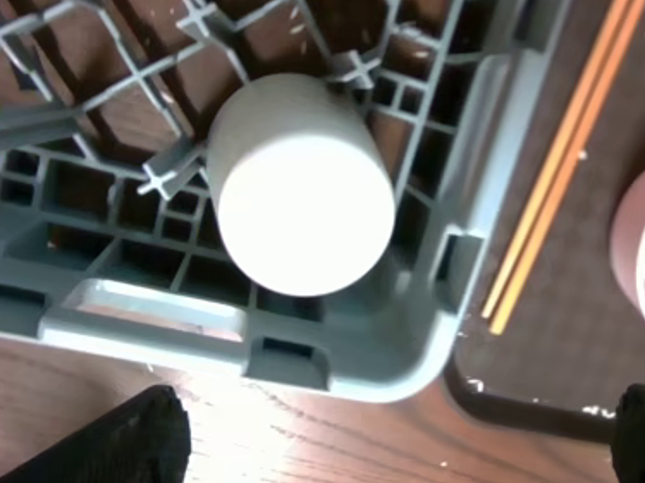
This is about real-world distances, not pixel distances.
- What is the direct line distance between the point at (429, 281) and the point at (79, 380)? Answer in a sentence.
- They're about 191 millimetres apart.
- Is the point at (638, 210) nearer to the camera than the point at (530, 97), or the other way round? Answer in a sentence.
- The closer one is the point at (530, 97).
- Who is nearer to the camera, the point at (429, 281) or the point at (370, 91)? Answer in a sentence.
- The nearer one is the point at (429, 281).
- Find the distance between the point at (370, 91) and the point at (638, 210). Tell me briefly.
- Approximately 149 millimetres.
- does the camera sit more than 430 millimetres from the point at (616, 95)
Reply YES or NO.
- NO.
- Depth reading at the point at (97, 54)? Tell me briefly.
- Around 253 millimetres.
